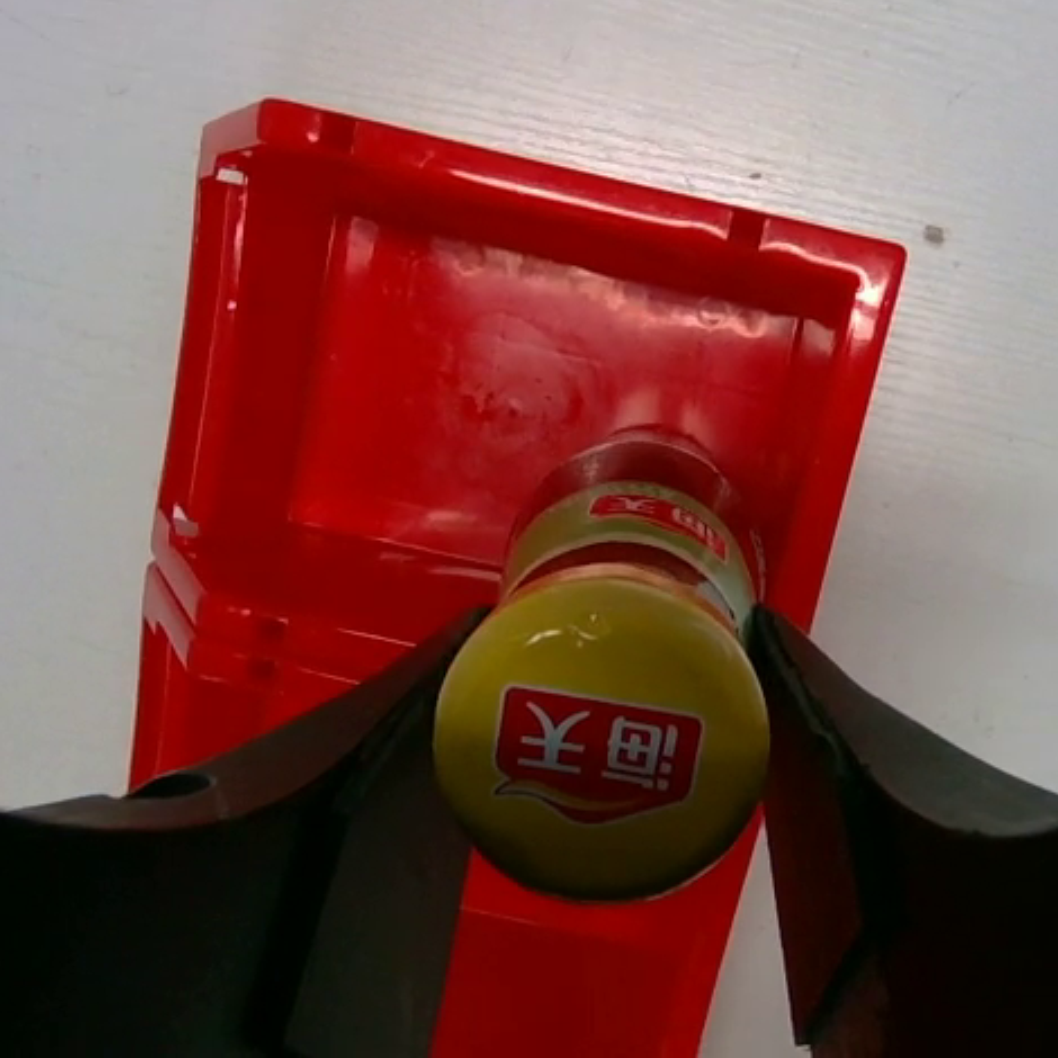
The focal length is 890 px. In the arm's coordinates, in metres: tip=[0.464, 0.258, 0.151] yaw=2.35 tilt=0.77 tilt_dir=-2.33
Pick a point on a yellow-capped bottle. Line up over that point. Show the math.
Yellow-capped bottle: at (599, 743)
Spot straight below the gripper: (624, 629)
Gap right in the picture ≈ 0.001 m
Gap up in the picture ≈ 0.000 m
Picture right, in the arm's axes = (cos(yaw), sin(yaw)) = (cos(2.35), sin(2.35)) = (-0.703, 0.711)
Picture up, in the arm's axes = (-sin(yaw), cos(yaw)) = (-0.711, -0.703)
Move = gap right × picture right + gap up × picture up = 0.001 × (-0.703, 0.711) + 0.000 × (-0.711, -0.703) = (-0.001, 0.001) m
Target = tip + move = (0.464, 0.258) + (-0.001, 0.001) = (0.463, 0.259) m
Length of the move = √((-0.001)² + 0.001²) = 0.001 m
Lined up to begin with (within 0.02 m)? 0.001 < 0.02, so yes
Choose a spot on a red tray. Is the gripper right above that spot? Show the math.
Red tray: at (428, 316)
Spot straight below the gripper: (624, 629)
Gap right in the picture ≈ -0.069 m
Gap up in the picture ≈ 0.067 m
Picture right, in the arm's axes = (cos(yaw), sin(yaw)) = (cos(2.35), sin(2.35)) = (-0.703, 0.711)
Picture up, in the arm's axes = (-sin(yaw), cos(yaw)) = (-0.711, -0.703)
Move = gap right × picture right + gap up × picture up = -0.069 × (-0.703, 0.711) + 0.067 × (-0.711, -0.703) = (0.001, -0.096) m
Target = tip + move = (0.464, 0.258) + (0.001, -0.096) = (0.465, 0.162) m
Length of the move = √(0.001² + (-0.096)²) = 0.096 m
Lined up (within 0.02 m)? 0.096 ≥ 0.02, so no
